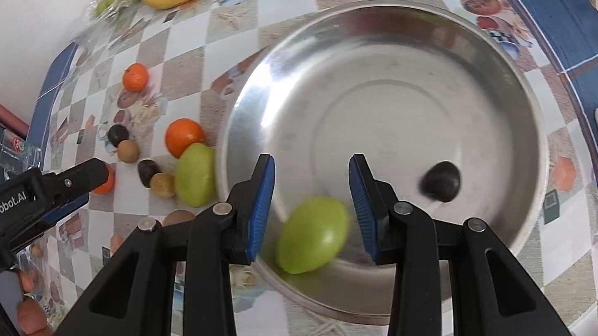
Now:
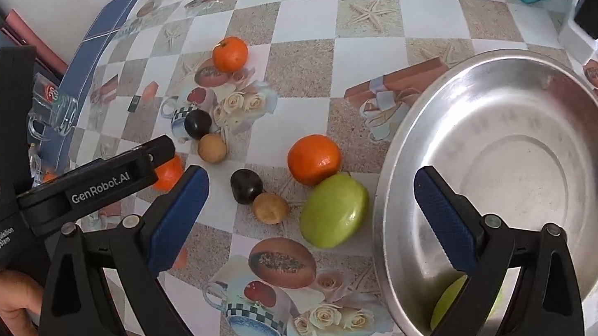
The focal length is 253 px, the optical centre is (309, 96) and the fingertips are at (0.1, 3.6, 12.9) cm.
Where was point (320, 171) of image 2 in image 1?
[181, 145]
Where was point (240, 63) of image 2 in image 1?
[142, 83]
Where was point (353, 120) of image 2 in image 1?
[217, 104]
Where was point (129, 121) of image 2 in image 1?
[79, 151]
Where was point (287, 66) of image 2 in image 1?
[174, 75]
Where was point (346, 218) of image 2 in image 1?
[201, 177]
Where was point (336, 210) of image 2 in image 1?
[189, 171]
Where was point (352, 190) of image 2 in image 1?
[199, 153]
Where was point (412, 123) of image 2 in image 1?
[240, 92]
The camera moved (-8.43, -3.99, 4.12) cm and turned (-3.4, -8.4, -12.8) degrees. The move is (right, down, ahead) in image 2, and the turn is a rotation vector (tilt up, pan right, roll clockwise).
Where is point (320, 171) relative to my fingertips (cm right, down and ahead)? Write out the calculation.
Match in image 1: (181, 145)
Lens distortion: too large to triangulate
Depth by eye ≈ 15.4 cm
Right of the camera = (x - centre x) × depth / focal length = (320 - 309) × 15.4 / 253 = 0.7 cm
Down from the camera = (y - centre y) × depth / focal length = (171 - 96) × 15.4 / 253 = 4.6 cm
Offset = (right, down, depth) - fingertips = (0.7, 4.6, 15.4) - (0.1, 3.6, 12.9) = (0.6, 1.0, 2.5) cm
Between the fingers? no
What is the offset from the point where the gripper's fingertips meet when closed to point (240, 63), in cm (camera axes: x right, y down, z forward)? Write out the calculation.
Match in image 1: (142, 83)
Lens distortion: too large to triangulate
Depth by eye ≈ 23.5 cm
Right of the camera ≈ -6.6 cm
Down from the camera ≈ -3.2 cm
Offset = (right, down, depth) - fingertips = (-6.6, -3.2, 23.5) - (0.1, 3.6, 12.9) = (-6.7, -6.8, 10.6) cm
Between the fingers? no
